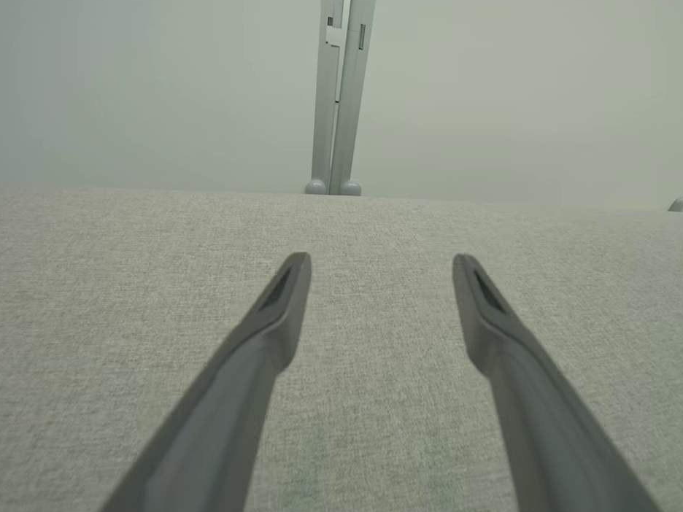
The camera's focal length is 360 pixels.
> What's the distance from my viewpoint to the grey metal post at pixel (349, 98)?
0.594 m.
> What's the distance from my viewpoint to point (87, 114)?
0.542 m.
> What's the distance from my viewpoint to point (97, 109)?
0.542 m.
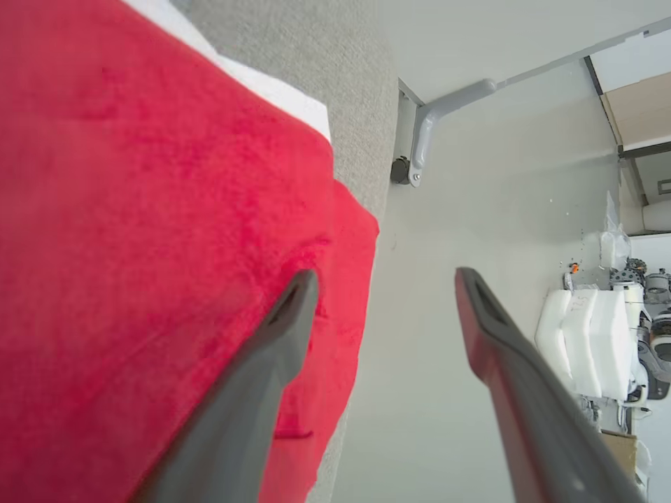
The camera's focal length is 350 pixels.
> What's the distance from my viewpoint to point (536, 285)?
1.473 m.
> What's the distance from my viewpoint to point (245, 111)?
0.139 m.
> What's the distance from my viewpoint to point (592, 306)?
1.410 m.
